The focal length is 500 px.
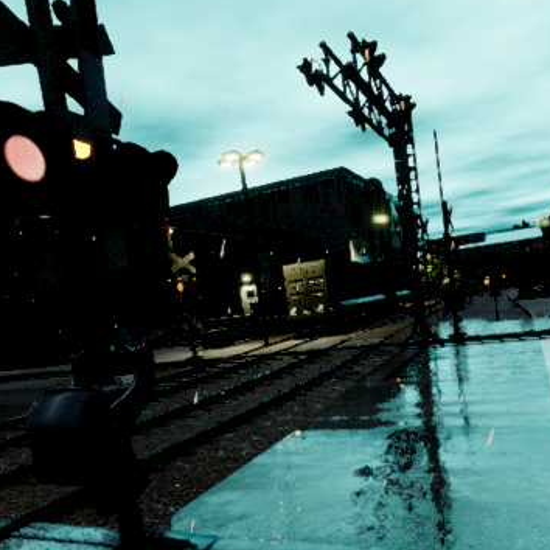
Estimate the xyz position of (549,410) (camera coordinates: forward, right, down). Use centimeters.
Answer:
(793, 476, 236)

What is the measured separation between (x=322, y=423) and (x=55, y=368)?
24554 mm

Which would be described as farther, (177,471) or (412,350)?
(412,350)

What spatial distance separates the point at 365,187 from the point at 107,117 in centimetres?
6097

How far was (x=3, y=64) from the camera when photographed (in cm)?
435

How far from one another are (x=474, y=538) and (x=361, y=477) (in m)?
2.12

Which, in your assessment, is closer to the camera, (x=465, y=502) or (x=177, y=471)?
(x=465, y=502)

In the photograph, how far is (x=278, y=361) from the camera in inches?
786

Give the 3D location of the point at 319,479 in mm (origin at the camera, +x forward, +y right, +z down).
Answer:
(6394, 614, 2806)

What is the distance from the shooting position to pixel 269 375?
49.9 ft

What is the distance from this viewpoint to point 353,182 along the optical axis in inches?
2381

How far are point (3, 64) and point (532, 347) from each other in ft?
50.2

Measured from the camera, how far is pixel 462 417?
328 inches

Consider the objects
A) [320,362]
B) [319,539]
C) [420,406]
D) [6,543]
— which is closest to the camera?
[319,539]

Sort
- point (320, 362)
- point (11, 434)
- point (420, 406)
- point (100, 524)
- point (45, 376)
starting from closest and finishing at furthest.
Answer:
point (100, 524) → point (420, 406) → point (11, 434) → point (320, 362) → point (45, 376)

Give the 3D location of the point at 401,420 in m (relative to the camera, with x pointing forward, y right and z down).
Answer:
(8.73, 2.37, 2.72)

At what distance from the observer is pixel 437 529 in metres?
4.52

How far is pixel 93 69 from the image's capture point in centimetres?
502

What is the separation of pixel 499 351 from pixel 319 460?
1015cm

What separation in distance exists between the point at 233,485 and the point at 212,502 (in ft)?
1.84

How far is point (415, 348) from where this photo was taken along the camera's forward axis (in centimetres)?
1829

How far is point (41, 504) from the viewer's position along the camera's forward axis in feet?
21.9

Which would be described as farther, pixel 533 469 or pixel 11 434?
pixel 11 434
